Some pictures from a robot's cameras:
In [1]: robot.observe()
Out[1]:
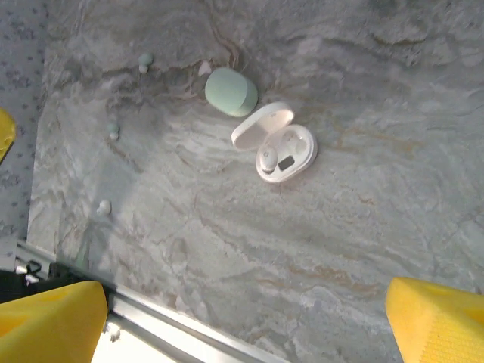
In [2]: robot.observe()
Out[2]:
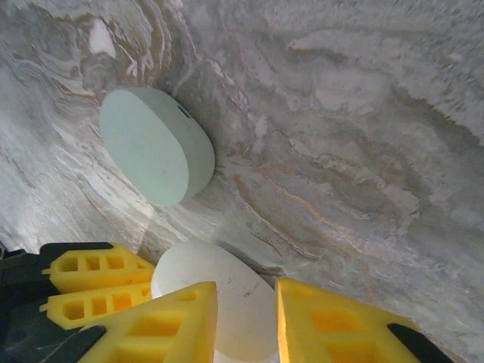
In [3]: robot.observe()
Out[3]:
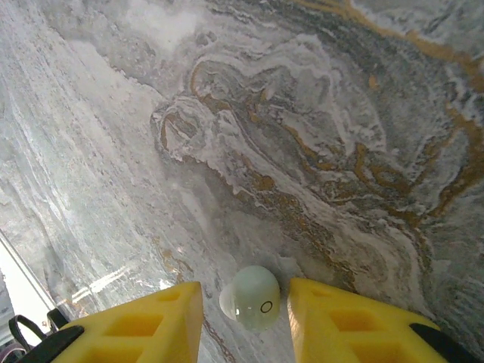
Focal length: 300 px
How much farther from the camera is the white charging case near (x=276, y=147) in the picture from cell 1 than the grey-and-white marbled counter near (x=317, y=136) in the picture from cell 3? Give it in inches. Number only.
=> 7.5
